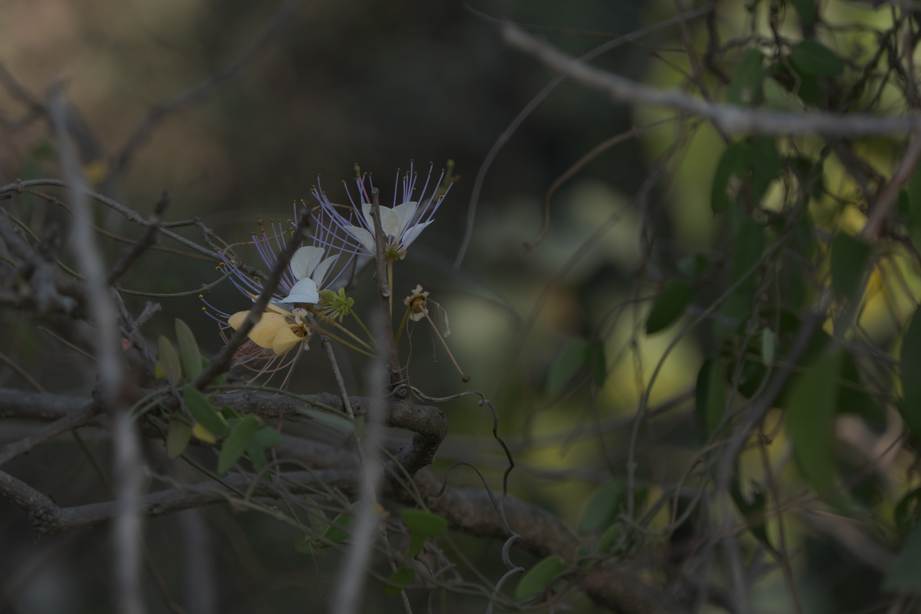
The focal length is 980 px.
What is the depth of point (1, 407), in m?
0.699
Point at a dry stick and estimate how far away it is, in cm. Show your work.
Position in the image: (256, 308)
Opposite edges: (199, 389), (310, 216)
Apparent size = sqrt((310 - 199)^2 + (389 - 216)^2) = 206 px
Real size ≈ 9.3 cm
Distance = focal length * real size / apparent size = 980 * 9.3 / 206 = 44.2 cm
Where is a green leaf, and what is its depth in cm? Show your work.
Position in the image: (816, 424)
Opposite edges: (814, 360), (821, 496)
Apparent size = sqrt((821 - 814)^2 + (496 - 360)^2) = 136 px
Real size ≈ 6.2 cm
Distance = focal length * real size / apparent size = 980 * 6.2 / 136 = 44.7 cm
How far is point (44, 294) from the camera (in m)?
0.415
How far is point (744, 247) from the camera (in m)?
0.709
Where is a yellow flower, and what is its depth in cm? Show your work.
Position in the image: (274, 328)
Opposite edges: (227, 323), (307, 331)
Apparent size = sqrt((307 - 227)^2 + (331 - 323)^2) = 80 px
Real size ≈ 4.5 cm
Distance = focal length * real size / apparent size = 980 * 4.5 / 80 = 55.1 cm
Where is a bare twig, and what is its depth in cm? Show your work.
Position in the image: (142, 243)
Opposite edges: (110, 284), (168, 194)
Apparent size = sqrt((168 - 110)^2 + (284 - 194)^2) = 107 px
Real size ≈ 4.7 cm
Distance = focal length * real size / apparent size = 980 * 4.7 / 107 = 43.0 cm
